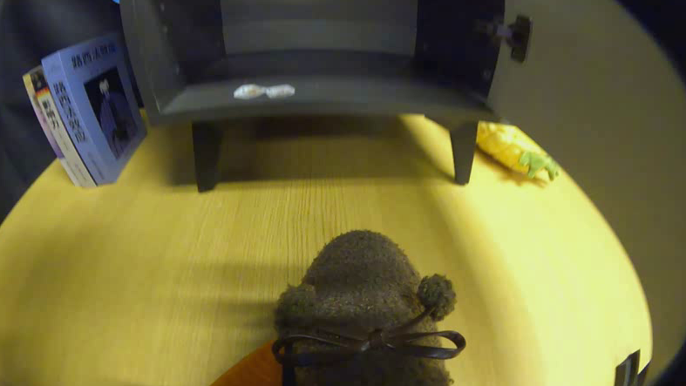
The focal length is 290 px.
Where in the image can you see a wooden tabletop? (132, 268)
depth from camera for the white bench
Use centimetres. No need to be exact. Not found
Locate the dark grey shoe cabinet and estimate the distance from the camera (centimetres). (315, 98), 24 centimeters
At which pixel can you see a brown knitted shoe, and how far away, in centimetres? (363, 286), 12 centimeters
